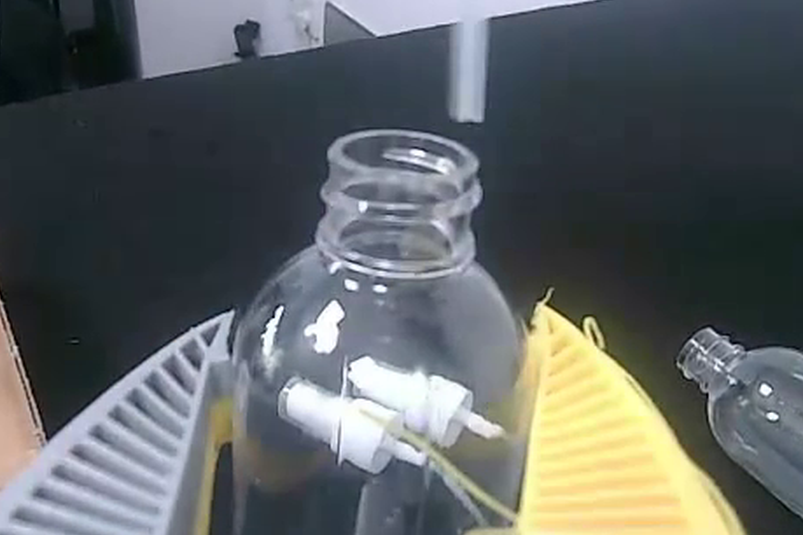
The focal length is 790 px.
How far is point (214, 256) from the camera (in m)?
0.366
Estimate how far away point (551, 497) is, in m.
0.088
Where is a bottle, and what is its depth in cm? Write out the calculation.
Position in the image: (378, 334)
Endpoints: (234, 384), (523, 388)
Size in the image = sqrt((523 - 234)**2 + (388 - 384)**2) = 289 px
Real size ~ 3.9 cm
Depth = focal length * real size / size in the image = 790 * 3.9 / 289 = 10.7 cm
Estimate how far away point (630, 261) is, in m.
0.370
